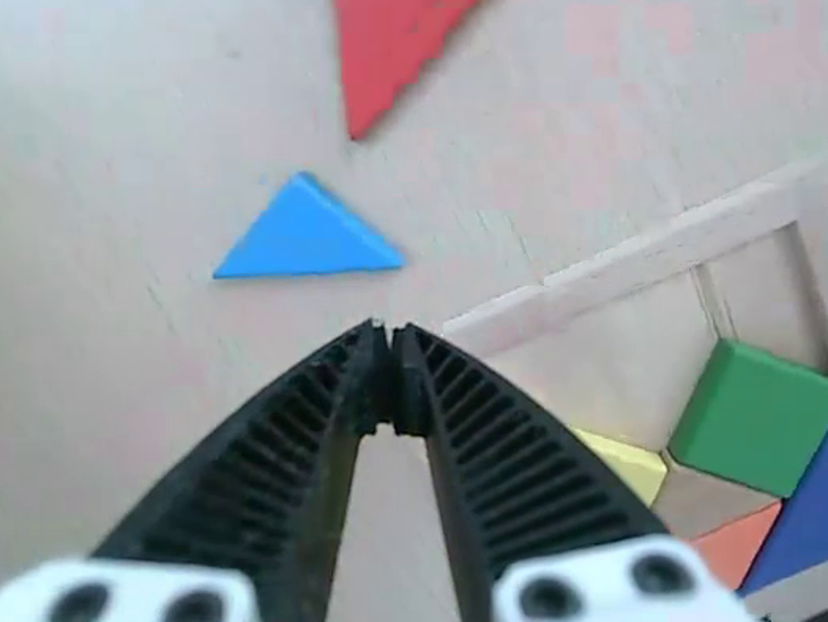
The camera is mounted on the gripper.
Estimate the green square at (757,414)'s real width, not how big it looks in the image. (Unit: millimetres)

around 40 mm

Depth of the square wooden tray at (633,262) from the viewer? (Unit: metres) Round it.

around 0.19 m

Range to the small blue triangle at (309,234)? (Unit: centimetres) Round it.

around 18 cm

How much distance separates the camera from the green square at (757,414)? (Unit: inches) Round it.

around 8 in

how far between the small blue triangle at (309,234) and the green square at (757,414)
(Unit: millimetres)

around 131 mm

